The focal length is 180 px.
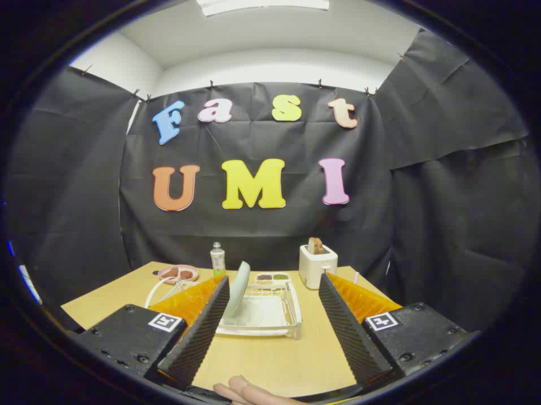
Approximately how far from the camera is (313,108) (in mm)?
1015

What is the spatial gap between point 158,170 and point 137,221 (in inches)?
15.64

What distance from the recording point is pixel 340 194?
0.980 meters

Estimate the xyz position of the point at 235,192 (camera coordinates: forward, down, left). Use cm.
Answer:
(98.9, -6.3, 19.4)

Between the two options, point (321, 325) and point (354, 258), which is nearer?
point (321, 325)

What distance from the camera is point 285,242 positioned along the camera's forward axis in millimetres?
970

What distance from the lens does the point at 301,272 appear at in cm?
73.1

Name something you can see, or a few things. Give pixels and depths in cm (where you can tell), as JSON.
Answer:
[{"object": "ceiling panel", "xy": [262, 4]}, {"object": "white dish rack", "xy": [271, 315], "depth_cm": 43.8}, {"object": "pale plate", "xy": [238, 291]}, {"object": "table", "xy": [271, 360]}]

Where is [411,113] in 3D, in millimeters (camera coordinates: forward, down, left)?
(635, -575, -761)

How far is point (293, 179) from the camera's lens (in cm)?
100.0

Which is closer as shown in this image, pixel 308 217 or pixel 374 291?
pixel 374 291

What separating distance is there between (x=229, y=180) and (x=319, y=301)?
2.675 feet

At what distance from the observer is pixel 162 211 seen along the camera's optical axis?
948mm

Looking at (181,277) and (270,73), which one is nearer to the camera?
(181,277)

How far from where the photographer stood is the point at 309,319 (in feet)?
1.324

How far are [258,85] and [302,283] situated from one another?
1.396 meters

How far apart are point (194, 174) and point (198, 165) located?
0.066 m

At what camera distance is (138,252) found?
89.9 centimetres
